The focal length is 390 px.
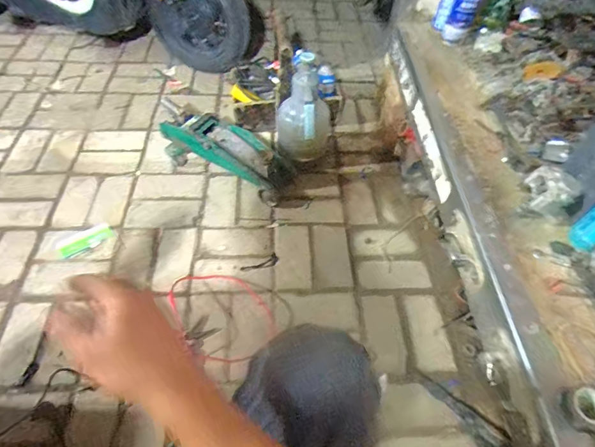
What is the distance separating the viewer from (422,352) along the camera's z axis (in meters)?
0.824

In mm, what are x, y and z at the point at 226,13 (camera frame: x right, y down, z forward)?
(-243, -721, 1329)

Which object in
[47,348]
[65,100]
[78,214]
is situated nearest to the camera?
[47,348]

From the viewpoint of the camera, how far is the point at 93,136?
4.018 ft

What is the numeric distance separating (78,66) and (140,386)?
1.555m

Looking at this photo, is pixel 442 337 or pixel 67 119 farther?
pixel 67 119

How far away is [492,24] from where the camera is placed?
3.301ft

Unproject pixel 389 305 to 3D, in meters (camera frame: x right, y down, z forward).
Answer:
(0.215, 0.191, 0.900)

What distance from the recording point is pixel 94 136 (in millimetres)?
1225

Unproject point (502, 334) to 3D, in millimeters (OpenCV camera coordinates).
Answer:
(311, 168, 587)

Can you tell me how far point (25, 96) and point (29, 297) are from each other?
84.2 cm

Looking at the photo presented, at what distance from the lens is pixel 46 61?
4.818ft

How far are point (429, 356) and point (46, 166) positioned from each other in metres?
1.162

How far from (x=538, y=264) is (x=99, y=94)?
4.598ft

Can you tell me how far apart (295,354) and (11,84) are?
1.536 m

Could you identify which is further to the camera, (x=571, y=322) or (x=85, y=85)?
(x=85, y=85)

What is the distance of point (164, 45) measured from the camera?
1.502 metres

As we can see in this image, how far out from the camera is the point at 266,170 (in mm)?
1046

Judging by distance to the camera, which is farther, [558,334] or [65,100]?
[65,100]

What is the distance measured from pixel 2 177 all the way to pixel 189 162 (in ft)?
1.687

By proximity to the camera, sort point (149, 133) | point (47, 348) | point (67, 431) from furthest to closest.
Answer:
point (149, 133), point (47, 348), point (67, 431)

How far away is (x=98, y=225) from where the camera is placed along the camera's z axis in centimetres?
101.4

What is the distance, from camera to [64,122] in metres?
1.315
